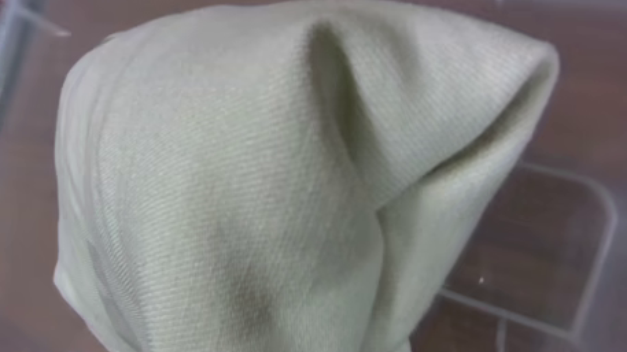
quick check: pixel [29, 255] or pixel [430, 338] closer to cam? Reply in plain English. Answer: Pixel [430, 338] is closest.
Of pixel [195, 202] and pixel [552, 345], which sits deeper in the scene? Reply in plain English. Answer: The farther one is pixel [552, 345].
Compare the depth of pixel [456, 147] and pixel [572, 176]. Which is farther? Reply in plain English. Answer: Pixel [572, 176], by depth.
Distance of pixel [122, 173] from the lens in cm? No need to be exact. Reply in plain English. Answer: About 7 centimeters.
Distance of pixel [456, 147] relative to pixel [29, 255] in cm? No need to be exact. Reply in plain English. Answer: I'd say 36 centimeters.
